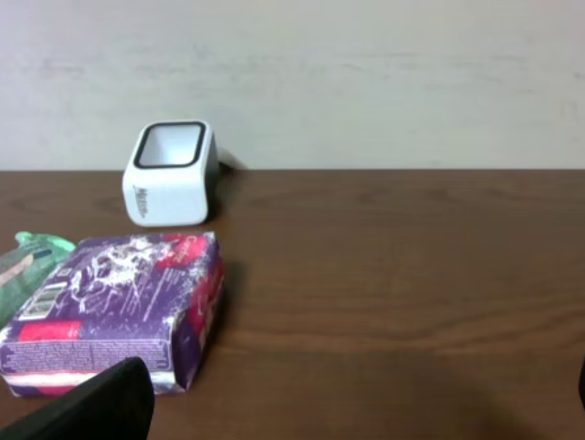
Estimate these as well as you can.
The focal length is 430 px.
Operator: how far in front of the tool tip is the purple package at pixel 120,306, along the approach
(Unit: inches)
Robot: 6.3 in.
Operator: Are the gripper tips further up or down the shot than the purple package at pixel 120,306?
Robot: Down.
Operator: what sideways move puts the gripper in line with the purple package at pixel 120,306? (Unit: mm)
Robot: 157 mm left.
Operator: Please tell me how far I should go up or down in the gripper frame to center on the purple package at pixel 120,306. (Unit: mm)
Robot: 88 mm down.
